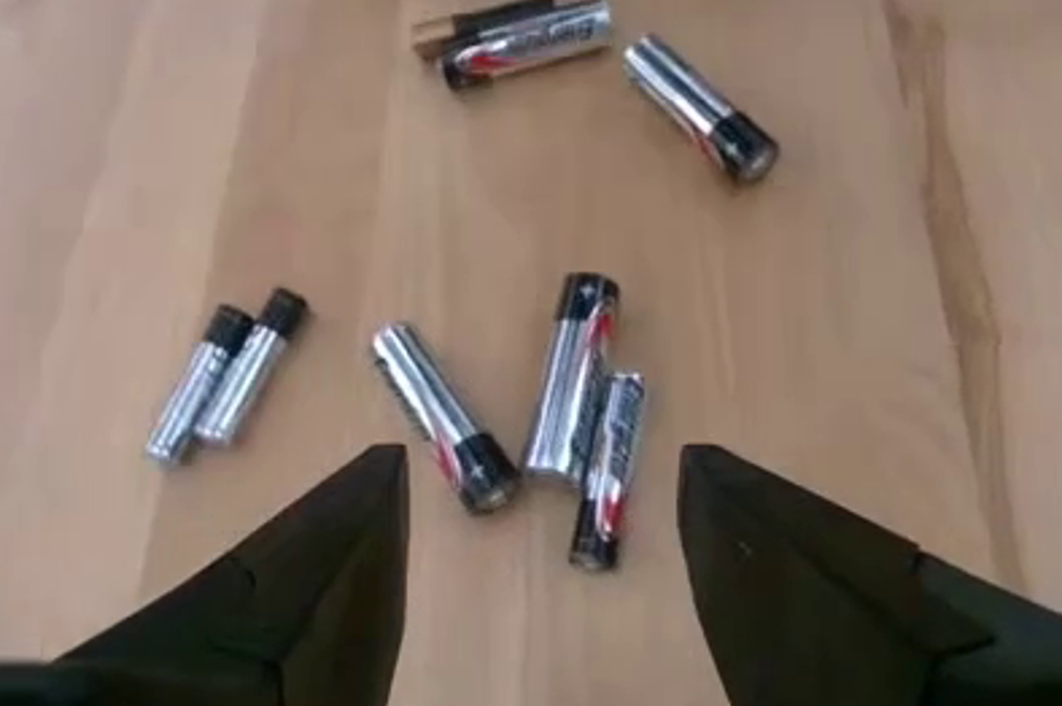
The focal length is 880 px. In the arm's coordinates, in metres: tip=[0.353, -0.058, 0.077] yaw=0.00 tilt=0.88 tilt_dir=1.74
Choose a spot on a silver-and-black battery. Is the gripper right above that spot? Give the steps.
Silver-and-black battery: at (475, 462)
Where the gripper would land: (607, 619)
Error right in the picture ≈ -0.025 m
Error up in the picture ≈ 0.033 m
Picture right, in the arm's axes = (cos(yaw), sin(yaw)) = (cos(0.00), sin(0.00)) = (1.000, 0.000)
Picture up, in the arm's axes = (-sin(yaw), cos(yaw)) = (0.000, 1.000)
Move = error right · picture right + error up · picture up = -0.025 · (1.000, 0.000) + 0.033 · (0.000, 1.000) = (-0.025, 0.033) m
Goal = tip + move = (0.353, -0.058) + (-0.025, 0.033) = (0.328, -0.025) m
Distance to move = √((-0.025)² + 0.033²) = 0.041 m
Lined up (within 0.02 m)? 0.041 ≥ 0.02, so no
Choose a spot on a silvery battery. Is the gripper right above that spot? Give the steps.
Silvery battery: at (564, 421)
Where the gripper would land: (607, 619)
Error right in the picture ≈ -0.005 m
Error up in the picture ≈ 0.041 m
Picture right, in the arm's axes = (cos(yaw), sin(yaw)) = (cos(0.00), sin(0.00)) = (1.000, 0.000)
Picture up, in the arm's axes = (-sin(yaw), cos(yaw)) = (0.000, 1.000)
Move = error right · picture right + error up · picture up = -0.005 · (1.000, 0.000) + 0.041 · (0.000, 1.000) = (-0.005, 0.041) m
Goal = tip + move = (0.353, -0.058) + (-0.005, 0.041) = (0.348, -0.017) m
Distance to move = √((-0.005)² + 0.041²) = 0.041 m
Lined up (within 0.02 m)? 0.041 ≥ 0.02, so no
